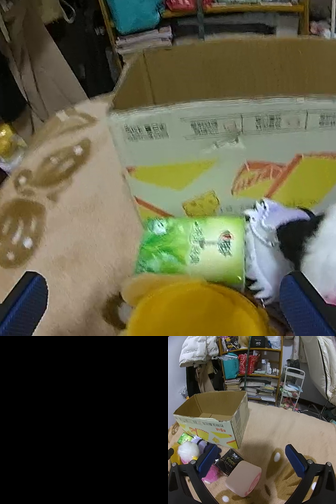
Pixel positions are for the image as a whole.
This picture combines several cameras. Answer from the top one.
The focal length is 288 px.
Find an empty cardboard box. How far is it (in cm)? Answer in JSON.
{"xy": [270, 141], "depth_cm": 17.3}
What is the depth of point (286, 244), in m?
0.152
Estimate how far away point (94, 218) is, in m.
0.274
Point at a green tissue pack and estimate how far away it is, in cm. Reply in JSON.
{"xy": [191, 248], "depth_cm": 19.1}
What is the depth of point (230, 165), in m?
0.190
